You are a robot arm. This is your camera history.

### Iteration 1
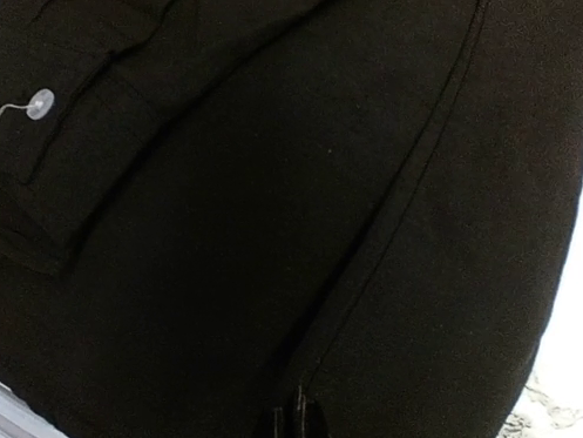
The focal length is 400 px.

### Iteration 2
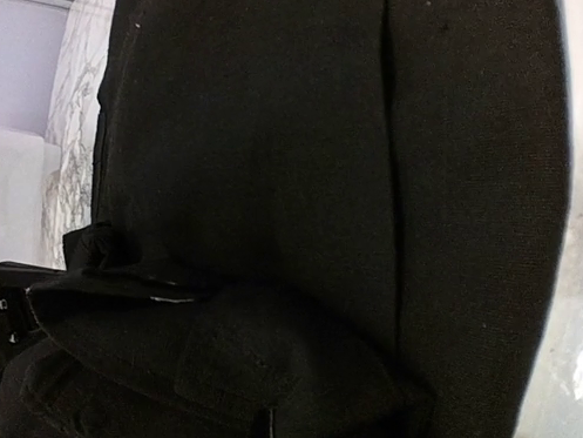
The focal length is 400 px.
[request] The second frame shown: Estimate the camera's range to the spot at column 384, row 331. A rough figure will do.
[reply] 8 cm.
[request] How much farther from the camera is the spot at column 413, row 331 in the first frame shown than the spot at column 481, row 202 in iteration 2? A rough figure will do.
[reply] 7 cm.
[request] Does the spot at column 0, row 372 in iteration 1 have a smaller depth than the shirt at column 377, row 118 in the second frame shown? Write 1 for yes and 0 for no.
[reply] 0
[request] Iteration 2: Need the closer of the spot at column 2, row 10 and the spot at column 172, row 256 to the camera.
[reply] The spot at column 172, row 256.
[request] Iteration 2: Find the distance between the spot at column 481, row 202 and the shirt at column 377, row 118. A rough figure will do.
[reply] 3 cm.
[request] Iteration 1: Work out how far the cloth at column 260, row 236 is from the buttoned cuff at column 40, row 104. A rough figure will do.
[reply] 9 cm.
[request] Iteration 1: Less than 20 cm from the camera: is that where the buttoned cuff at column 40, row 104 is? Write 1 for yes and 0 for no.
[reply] 1
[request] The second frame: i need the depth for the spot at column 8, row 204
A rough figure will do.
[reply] 37 cm.
